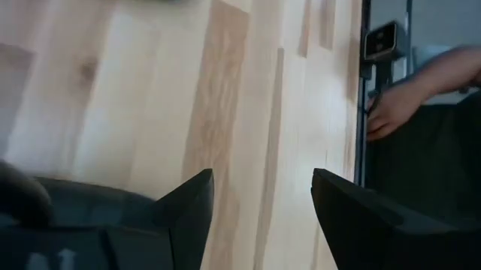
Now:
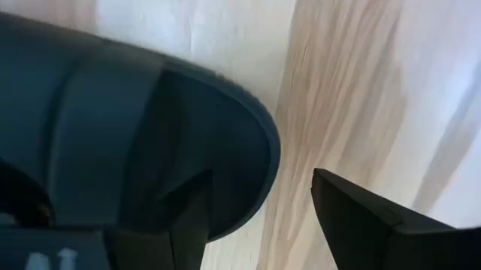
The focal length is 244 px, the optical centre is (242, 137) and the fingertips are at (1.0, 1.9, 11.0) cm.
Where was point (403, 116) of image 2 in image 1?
[239, 209]
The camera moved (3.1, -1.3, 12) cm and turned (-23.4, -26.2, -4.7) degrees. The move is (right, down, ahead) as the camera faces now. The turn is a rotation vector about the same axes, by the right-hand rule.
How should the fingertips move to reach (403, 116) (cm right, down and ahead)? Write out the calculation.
Match in image 1: (239, 209)
Lens distortion: small
Corrected for the turn = (239, 209) rotated by (23.4, 26.2, 4.7) degrees = (355, 112)
Shift in x = 355 − 403 = -48 px
Pixels from centre = 355 − 242 = 113 px
Depth = (focal length × move right − pixels from centre × move ahead) / shift = (244 × 3.1 − 113 × 12) / (-48) = (756.4 − 1356) / (-48) = -599.6 / (-48) = 12.5 cm
Right of the camera ≈ 8.4 cm
Down from the camera ≈ -1.1 cm
Offset = (right, down, depth) − fingertips = (8.4, -1.1, 12.5) − (1.0, 1.9, 11.0) = (7.4, -3.0, 1.5) cm
Between the fingers? no
